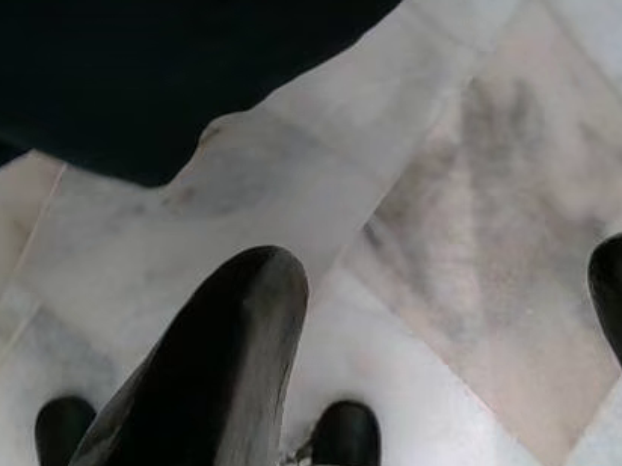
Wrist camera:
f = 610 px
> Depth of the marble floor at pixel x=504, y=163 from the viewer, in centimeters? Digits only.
65.5
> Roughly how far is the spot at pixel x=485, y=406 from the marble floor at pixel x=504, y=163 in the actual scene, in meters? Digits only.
0.262
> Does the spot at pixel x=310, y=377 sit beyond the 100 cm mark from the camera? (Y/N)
N.
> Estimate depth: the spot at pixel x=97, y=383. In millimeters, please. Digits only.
657
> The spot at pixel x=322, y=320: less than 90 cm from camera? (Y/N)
Y.
